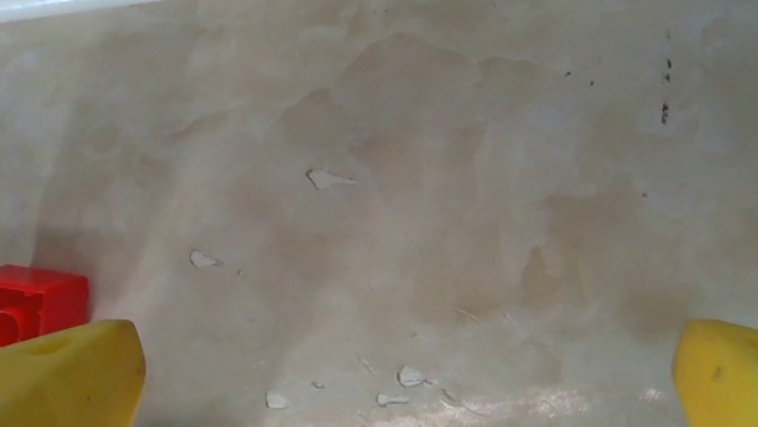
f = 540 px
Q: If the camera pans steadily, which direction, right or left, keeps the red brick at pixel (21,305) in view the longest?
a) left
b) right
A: a)
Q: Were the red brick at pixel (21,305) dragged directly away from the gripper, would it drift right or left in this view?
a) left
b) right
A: a)
